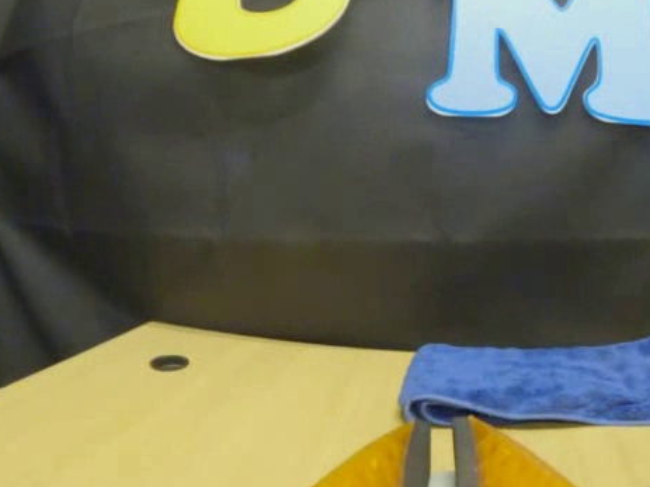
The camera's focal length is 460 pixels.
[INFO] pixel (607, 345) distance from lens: 0.50 meters
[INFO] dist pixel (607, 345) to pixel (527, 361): 0.12 meters
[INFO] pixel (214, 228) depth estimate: 0.68 meters
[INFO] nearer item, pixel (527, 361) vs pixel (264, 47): pixel (527, 361)
